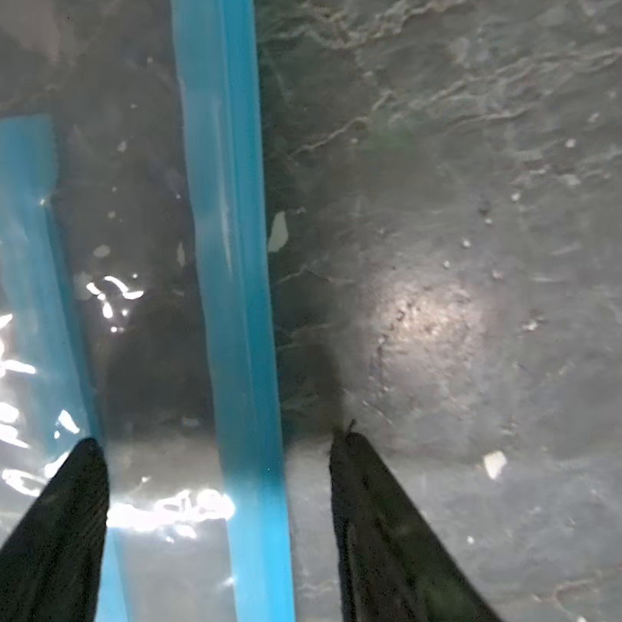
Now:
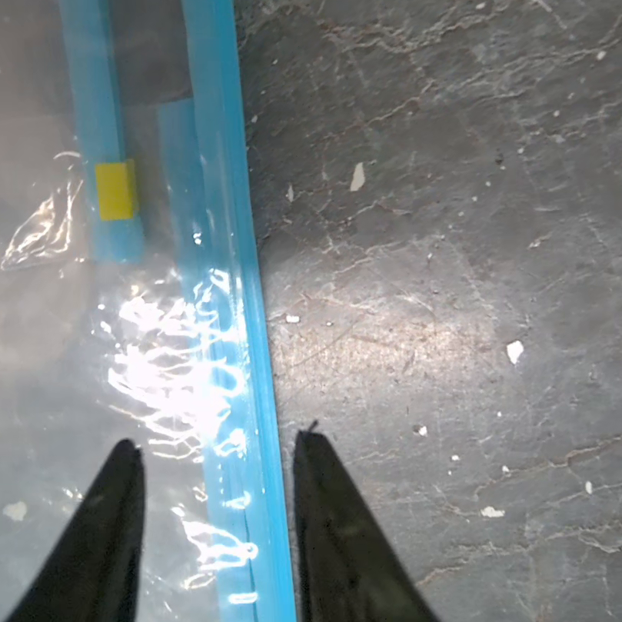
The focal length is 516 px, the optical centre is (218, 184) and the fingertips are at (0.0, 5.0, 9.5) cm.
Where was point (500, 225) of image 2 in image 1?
[481, 300]
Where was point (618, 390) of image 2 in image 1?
out of view
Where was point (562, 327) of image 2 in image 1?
[560, 433]
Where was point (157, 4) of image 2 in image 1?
out of view
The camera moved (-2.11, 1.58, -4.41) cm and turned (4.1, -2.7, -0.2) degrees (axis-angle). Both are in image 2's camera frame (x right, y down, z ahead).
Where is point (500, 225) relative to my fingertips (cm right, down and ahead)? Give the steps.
Same point in image 1: (481, 300)
Lens distortion: small
Without the rotation = (481, 300) rotated by (-4.1, 2.7, 0.2) degrees = (517, 344)
Shift in y = 344 - 225 = 119 px
Pixels from centre = 344 - 184 = 160 px
Depth = (focal length * move down - pixels from centre * move ahead) / shift = (516 * 1.58 - 160 * (-4.41)) / 119 = (815.28 - (-705.6)) / 119 = 1520.88 / 119 = 12.8 cm
Right of the camera = (x - centre x) * depth / focal length = (500 - 218) * 12.8 / 516 = 7.0 cm
Down from the camera = (y - centre y) * depth / focal length = (225 - 184) * 12.8 / 516 = 1.0 cm
Offset = (right, down, depth) - fingertips = (7.0, 1.0, 12.8) - (0.0, 5.0, 9.5) = (7.0, -4.0, 3.3) cm
Would closing now pinch that exact spot? no
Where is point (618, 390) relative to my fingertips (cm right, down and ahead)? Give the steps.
Same point in image 1: out of view, so can't triangulate
Estimated depth ≈ 13.6 cm
Right of the camera ≈ 10.6 cm
Down from the camera ≈ 5.1 cm
Offset = (right, down, depth) - fingertips = (10.6, 5.1, 13.6) - (0.0, 5.0, 9.5) = (10.6, 0.1, 4.1) cm
Would closing now pinch that exact spot? no
